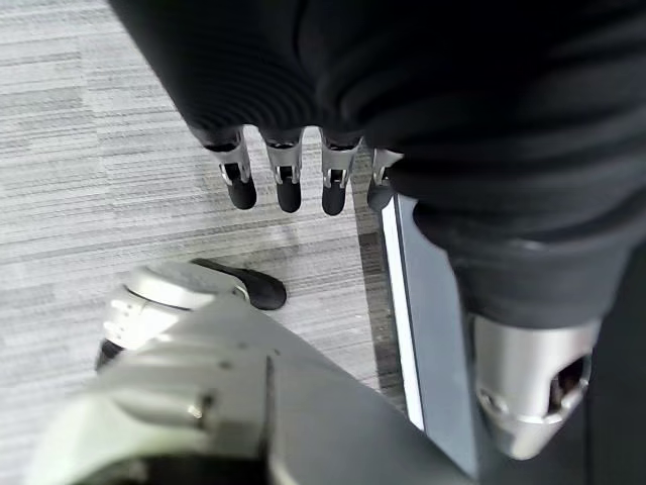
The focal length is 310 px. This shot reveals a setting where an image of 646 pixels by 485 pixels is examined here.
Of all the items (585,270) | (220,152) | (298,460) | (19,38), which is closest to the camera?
(585,270)

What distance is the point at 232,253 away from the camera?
22.45 inches

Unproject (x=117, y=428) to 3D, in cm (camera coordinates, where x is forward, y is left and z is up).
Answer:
(8.8, 5.9, -4.7)

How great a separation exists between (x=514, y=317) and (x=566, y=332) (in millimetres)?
10

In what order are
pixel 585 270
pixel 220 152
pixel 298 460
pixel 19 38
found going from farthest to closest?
1. pixel 19 38
2. pixel 220 152
3. pixel 298 460
4. pixel 585 270

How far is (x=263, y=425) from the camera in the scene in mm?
90

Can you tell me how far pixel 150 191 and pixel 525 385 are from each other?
0.601 m

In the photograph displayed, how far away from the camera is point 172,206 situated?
0.546 metres

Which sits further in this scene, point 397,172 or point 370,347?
point 370,347

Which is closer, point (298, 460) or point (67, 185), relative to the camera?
point (298, 460)

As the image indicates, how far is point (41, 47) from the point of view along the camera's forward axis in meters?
0.494

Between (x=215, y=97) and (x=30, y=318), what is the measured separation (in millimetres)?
669

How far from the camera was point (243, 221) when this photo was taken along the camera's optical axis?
567 mm

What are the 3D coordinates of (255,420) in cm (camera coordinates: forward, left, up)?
(9.2, 2.2, -4.7)

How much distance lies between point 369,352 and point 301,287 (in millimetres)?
191

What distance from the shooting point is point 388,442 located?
8.6 cm

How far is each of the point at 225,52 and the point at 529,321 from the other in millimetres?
81

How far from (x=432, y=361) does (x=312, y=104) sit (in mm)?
475

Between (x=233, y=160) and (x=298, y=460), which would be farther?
(x=233, y=160)

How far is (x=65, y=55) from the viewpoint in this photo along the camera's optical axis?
500mm

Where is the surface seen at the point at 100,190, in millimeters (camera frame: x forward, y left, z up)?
(528, 382, 117)

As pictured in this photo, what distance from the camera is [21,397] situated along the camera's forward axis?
0.542 meters

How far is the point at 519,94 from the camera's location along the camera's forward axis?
44mm
